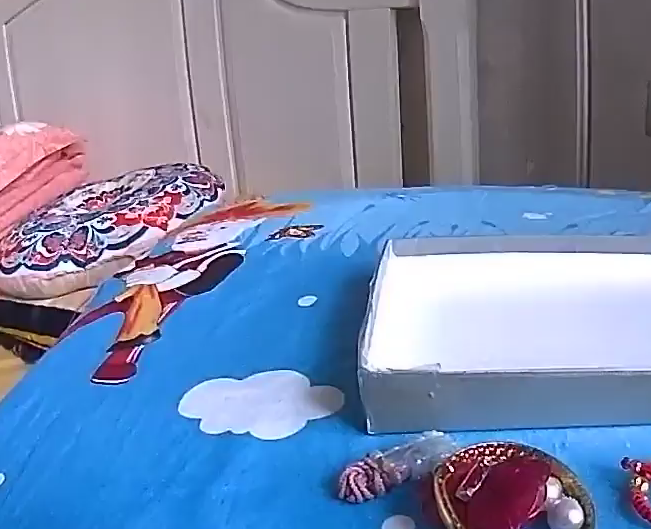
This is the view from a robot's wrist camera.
**What depth does the camera see the surface at (79, 130) at? Roughly is fine. Use a full sentence.**
The surface at (79, 130) lies at roughly 128 cm from the camera.

**The surface at (431, 216) is less than 20 cm from camera, true? Answer yes or no.**
No

**Give the depth of the surface at (394, 86) relative to the camera. Roughly is fine. Use a full sentence.**
The surface at (394, 86) lies at roughly 97 cm from the camera.

**In this image, which is closer: the surface at (231, 147) or the surface at (223, 436)? Use a full sentence.**
In the comparison between the surface at (231, 147) and the surface at (223, 436), the closer to the camera is the surface at (223, 436).

**the surface at (16, 282) vs the surface at (1, 463), which is further away
Use a full sentence.**
Between the surface at (16, 282) and the surface at (1, 463), the object deeper in the scene is the surface at (16, 282).

**Measure how far the surface at (223, 436) and the surface at (394, 86) are from each other. Roughly is fine. Use a full sentence.**
The surface at (223, 436) and the surface at (394, 86) are 79 cm apart.

